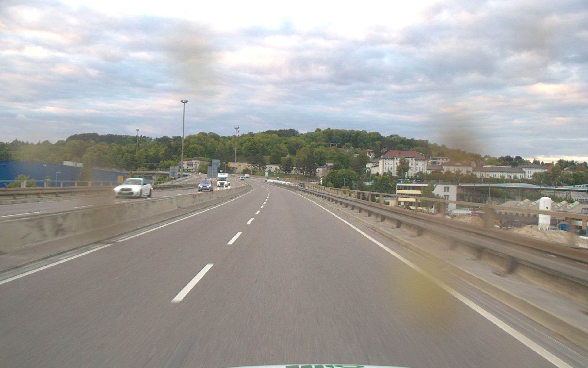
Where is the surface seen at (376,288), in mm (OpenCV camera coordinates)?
(1116, 1473, 7100)

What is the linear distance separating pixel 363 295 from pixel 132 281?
3.55 m

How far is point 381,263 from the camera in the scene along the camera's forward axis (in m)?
9.50

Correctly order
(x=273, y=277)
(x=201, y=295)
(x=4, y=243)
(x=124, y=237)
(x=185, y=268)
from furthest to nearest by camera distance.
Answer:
(x=124, y=237)
(x=4, y=243)
(x=185, y=268)
(x=273, y=277)
(x=201, y=295)

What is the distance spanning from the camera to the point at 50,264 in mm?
9019

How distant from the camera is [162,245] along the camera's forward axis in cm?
1183

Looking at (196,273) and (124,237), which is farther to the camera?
(124,237)

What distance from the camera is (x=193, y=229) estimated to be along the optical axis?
1592 centimetres

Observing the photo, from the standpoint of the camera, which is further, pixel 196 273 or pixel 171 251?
pixel 171 251

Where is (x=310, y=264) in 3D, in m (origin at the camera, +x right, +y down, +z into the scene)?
(0.22, 1.48, 9.17)

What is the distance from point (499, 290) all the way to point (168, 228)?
11.9m

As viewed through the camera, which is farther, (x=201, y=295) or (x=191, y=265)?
(x=191, y=265)

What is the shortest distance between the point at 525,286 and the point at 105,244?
9310mm

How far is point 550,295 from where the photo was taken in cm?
605

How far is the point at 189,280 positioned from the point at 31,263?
3.46m

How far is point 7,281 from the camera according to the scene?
7.47 m

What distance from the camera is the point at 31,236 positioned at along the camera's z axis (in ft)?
34.3

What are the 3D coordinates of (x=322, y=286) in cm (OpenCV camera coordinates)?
(35, 147, 723)

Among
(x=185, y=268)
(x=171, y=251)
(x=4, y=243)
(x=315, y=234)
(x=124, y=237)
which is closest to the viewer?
(x=185, y=268)

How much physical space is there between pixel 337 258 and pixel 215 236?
16.9 feet

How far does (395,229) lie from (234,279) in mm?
7856

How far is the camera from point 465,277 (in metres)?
8.04

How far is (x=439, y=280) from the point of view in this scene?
7.83 meters
